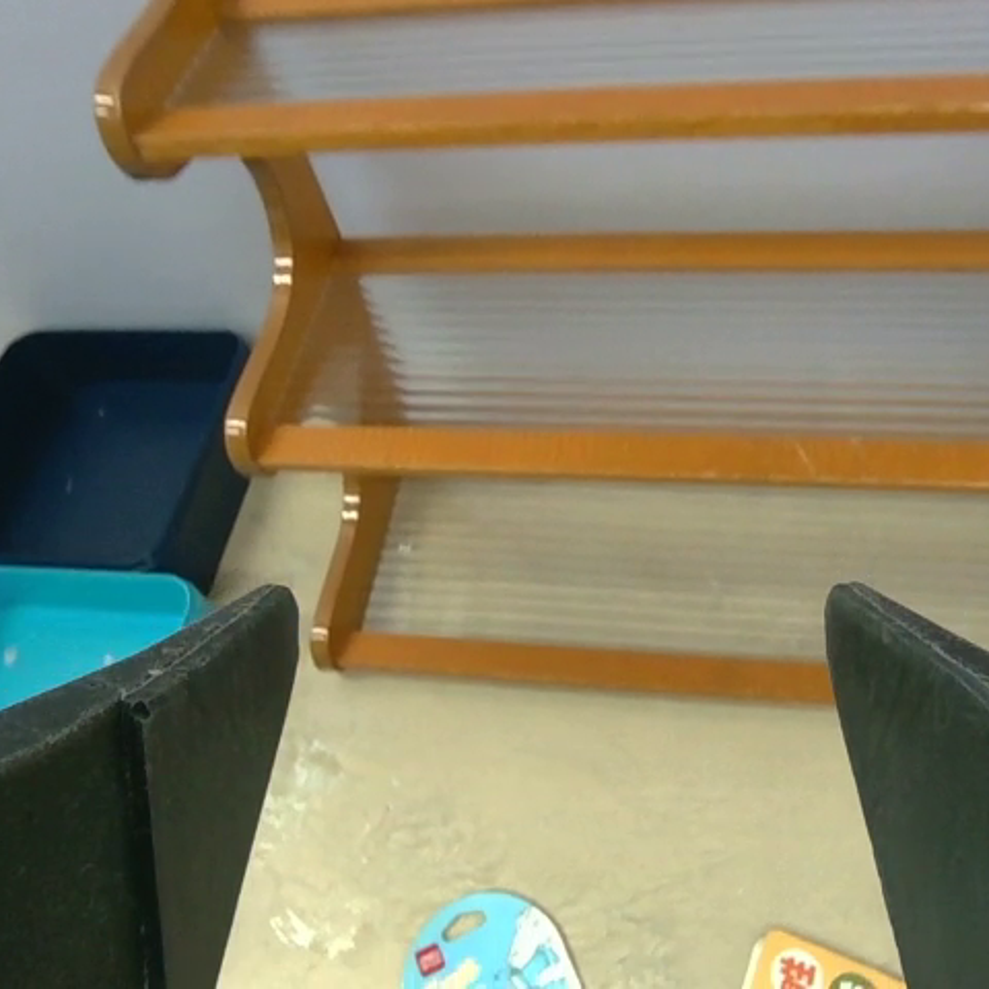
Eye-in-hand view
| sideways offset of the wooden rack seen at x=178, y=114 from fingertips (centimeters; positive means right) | -13.8 |
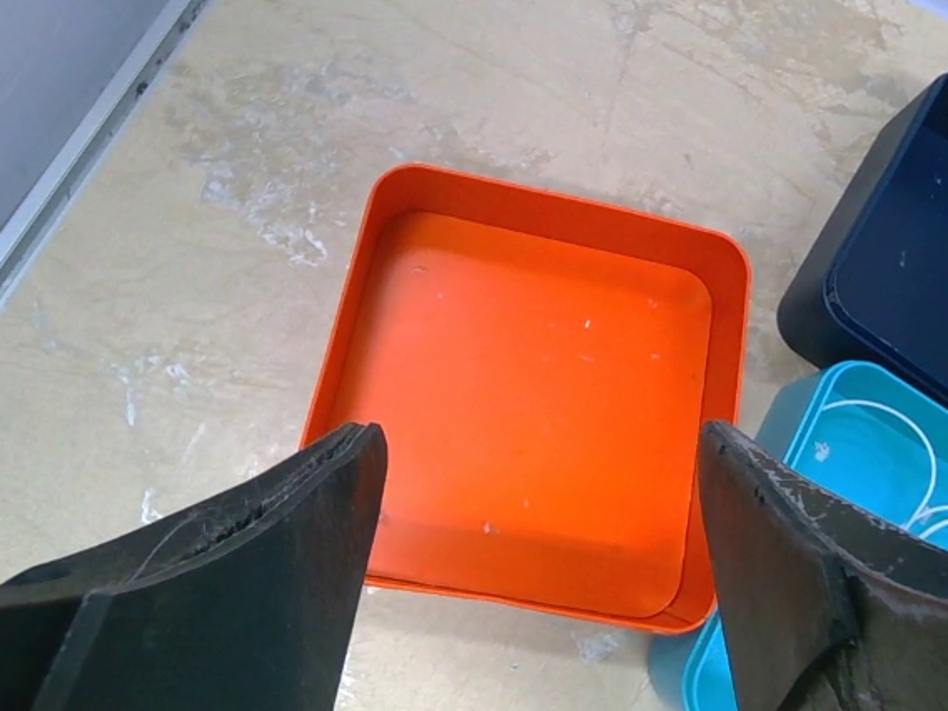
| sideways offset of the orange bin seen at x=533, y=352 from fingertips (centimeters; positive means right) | -1.5 |
